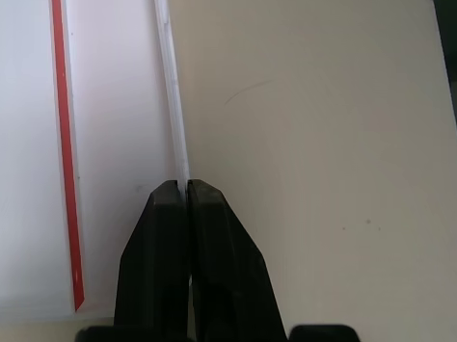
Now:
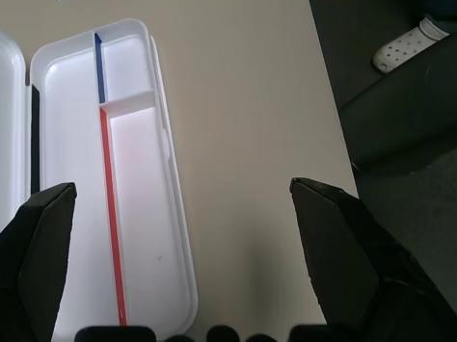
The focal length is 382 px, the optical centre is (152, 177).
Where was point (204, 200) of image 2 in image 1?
[217, 95]
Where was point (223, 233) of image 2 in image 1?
[245, 149]
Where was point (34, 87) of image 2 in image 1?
out of view
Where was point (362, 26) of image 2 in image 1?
out of view
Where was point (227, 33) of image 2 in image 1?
out of view
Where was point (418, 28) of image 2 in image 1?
out of view
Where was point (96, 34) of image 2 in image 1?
out of view
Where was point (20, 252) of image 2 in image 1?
on the gripper
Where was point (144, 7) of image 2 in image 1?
out of view
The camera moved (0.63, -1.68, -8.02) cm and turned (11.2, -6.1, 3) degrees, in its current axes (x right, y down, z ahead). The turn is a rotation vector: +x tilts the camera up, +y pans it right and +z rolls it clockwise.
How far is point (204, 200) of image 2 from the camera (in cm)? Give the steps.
Match in image 1: (217, 95)
Lens distortion: small
With the camera's turn undone = (217, 95) rotated by (-11.2, 6.1, -3) degrees = (255, 166)
Shift in x = 255 − 204 = 51 px
Pixels from centre = 255 − 152 = 103 px
Depth = (focal length × move right − pixels from centre × move ahead) ÷ shift = (382 × 0.63 − 103 × (-8.02)) ÷ 51 = (240.66 − (-826.06)) ÷ 51 = 1066.72 ÷ 51 = 20.9 cm
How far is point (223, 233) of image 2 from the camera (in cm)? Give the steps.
Match in image 1: (245, 149)
Lens distortion: small
With the camera's turn undone = (245, 149) rotated by (-11.2, 6.1, -3) degrees = (290, 218)
Shift in x = 290 − 223 = 67 px
Pixels from centre = 290 − 152 = 138 px
Depth = (focal length × move right − pixels from centre × move ahead) ÷ shift = (382 × 0.63 − 138 × (-8.02)) ÷ 67 = (240.66 − (-1106.76)) ÷ 67 = 1347.42 ÷ 67 = 20.1 cm
